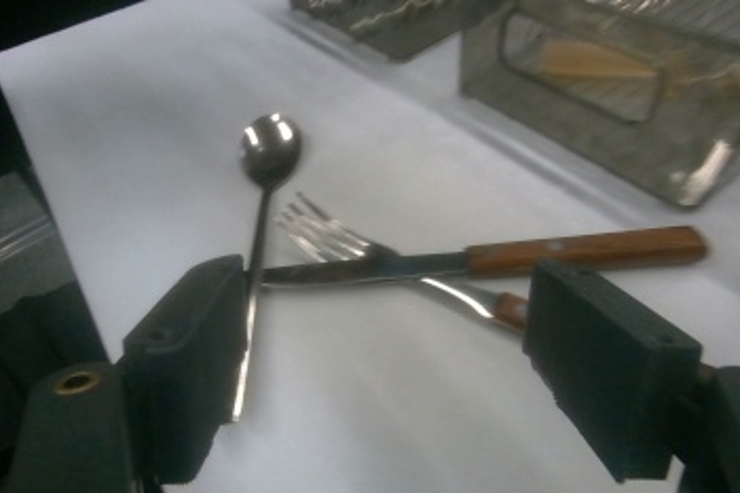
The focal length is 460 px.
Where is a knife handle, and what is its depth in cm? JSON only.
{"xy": [667, 246], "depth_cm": 18.8}
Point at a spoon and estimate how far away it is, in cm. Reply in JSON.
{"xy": [271, 140], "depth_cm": 26.5}
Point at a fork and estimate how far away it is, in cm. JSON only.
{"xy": [330, 242], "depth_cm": 22.7}
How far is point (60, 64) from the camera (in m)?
0.38
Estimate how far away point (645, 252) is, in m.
0.19
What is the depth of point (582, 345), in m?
0.08
